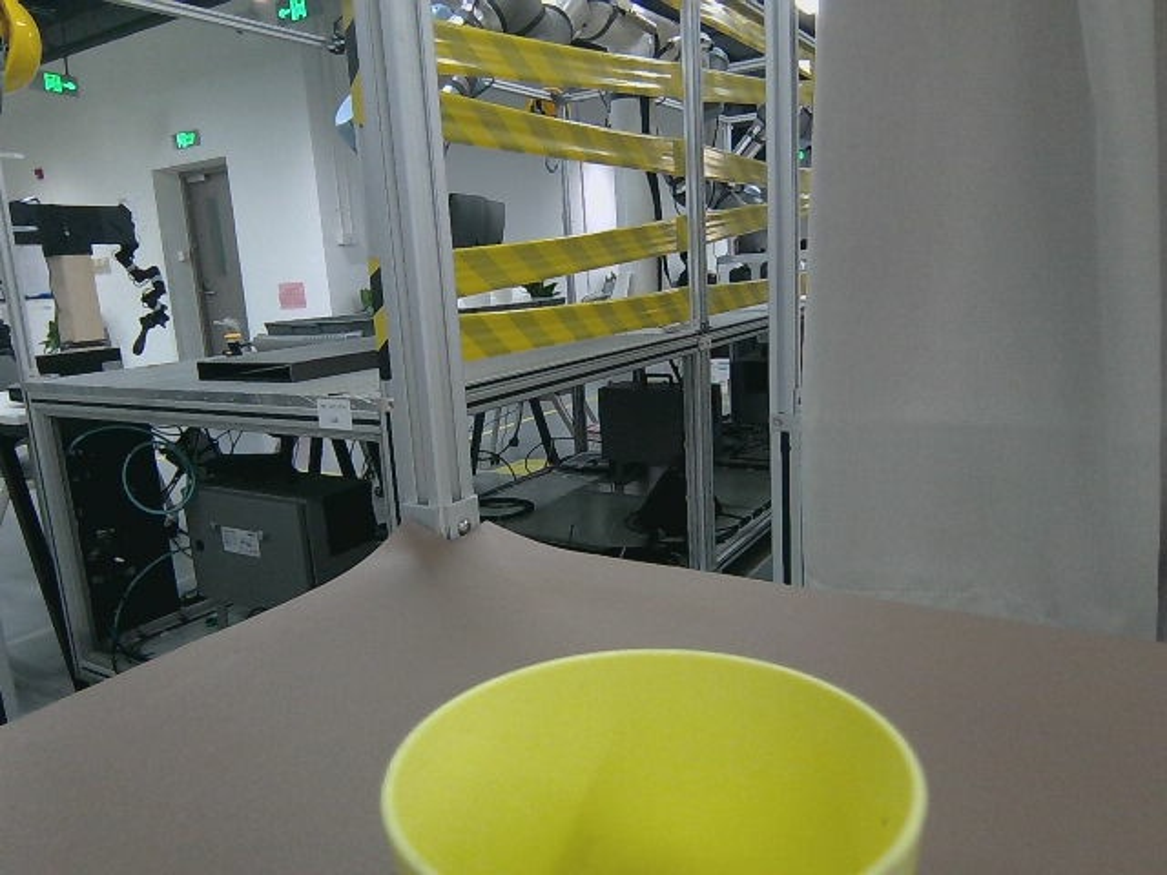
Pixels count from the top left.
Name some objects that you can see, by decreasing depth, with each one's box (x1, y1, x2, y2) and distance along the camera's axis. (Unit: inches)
- yellow striped tape: [439, 93, 766, 184], 80.8 in
- yellow striped tape: [454, 204, 768, 297], 72.7 in
- yellow striped tape: [434, 22, 766, 104], 70.8 in
- yellow striped tape: [460, 281, 768, 361], 62.2 in
- white curtain: [802, 0, 1163, 636], 34.6 in
- yellow cup: [381, 651, 926, 875], 5.9 in

